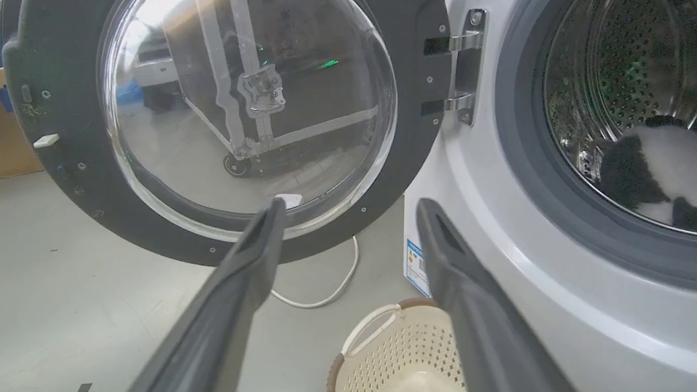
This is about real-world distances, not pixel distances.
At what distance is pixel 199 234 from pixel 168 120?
128 millimetres

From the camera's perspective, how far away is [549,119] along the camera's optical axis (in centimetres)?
42.1

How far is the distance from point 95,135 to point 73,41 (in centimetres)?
8.7

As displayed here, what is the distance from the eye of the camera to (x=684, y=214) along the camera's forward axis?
41.2 cm

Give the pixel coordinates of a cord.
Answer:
(336,294)

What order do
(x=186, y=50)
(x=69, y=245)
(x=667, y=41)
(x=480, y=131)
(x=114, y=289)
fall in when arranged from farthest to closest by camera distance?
(x=69, y=245) → (x=114, y=289) → (x=667, y=41) → (x=480, y=131) → (x=186, y=50)

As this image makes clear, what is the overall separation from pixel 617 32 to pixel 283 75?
600 millimetres

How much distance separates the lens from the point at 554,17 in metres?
0.327

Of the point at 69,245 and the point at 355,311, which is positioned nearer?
the point at 355,311

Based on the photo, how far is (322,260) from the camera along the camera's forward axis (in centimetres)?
81.8

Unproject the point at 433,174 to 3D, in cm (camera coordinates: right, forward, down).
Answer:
(13.2, 51.6, -3.4)

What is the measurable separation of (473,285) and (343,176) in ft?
0.959

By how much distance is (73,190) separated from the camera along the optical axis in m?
0.333

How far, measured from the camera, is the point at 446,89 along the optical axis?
403mm

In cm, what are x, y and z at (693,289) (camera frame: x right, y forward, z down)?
(31.3, 28.8, 8.5)

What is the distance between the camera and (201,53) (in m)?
0.293

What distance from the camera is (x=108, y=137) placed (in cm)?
31.7

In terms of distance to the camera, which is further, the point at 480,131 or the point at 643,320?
the point at 480,131
